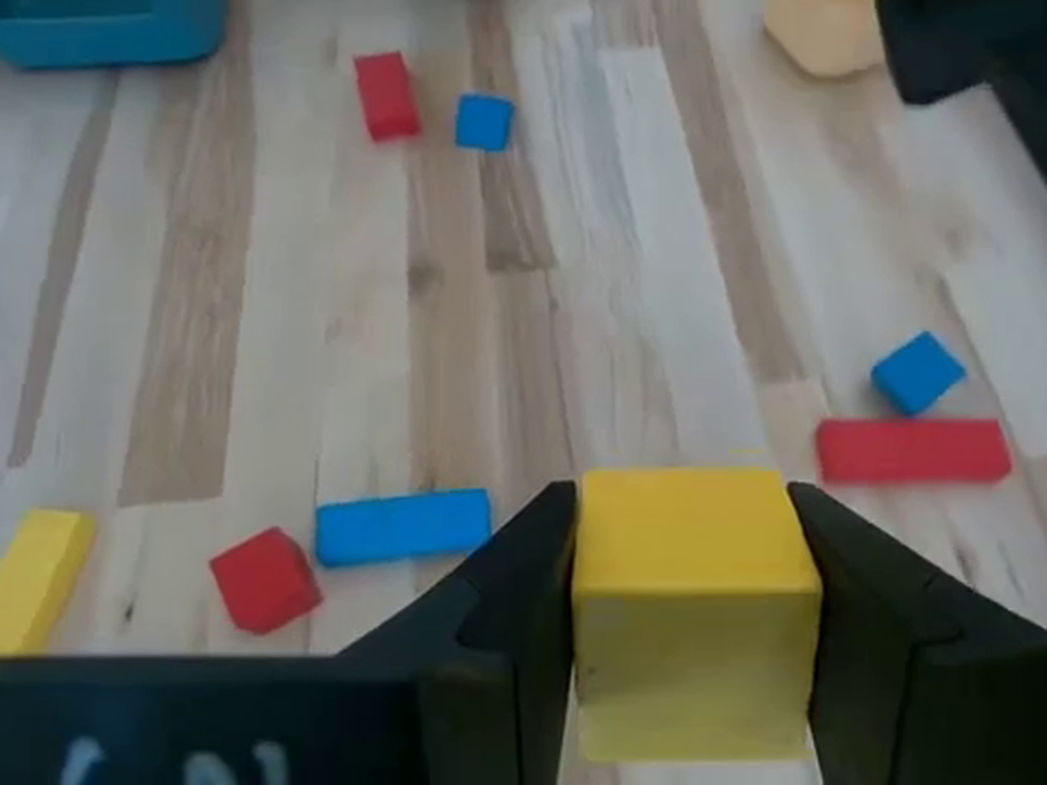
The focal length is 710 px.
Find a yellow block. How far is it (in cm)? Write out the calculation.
Position in the image: (686, 572)
Endpoints: (574, 614), (819, 614)
Apparent span = 819 - 574 = 245 px
Physical span ~ 2.8 cm
Depth = focal length * physical span / apparent span = 710 * 2.8 / 245 = 8.1 cm
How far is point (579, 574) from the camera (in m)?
0.085
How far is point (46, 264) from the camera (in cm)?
37.9
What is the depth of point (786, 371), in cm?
37.5
